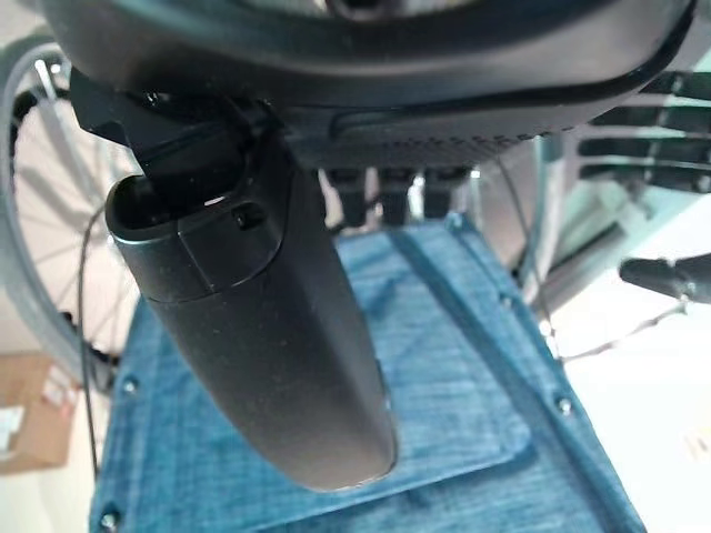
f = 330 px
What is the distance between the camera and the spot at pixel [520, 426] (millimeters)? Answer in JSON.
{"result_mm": 323}
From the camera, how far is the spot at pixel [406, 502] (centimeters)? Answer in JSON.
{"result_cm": 29.0}
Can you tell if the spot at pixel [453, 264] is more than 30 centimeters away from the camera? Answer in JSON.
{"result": true}
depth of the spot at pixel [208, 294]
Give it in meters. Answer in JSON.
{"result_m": 0.068}
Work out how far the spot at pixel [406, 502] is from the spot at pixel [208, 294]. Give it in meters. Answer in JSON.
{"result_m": 0.302}
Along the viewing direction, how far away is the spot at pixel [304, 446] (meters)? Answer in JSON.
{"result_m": 0.105}
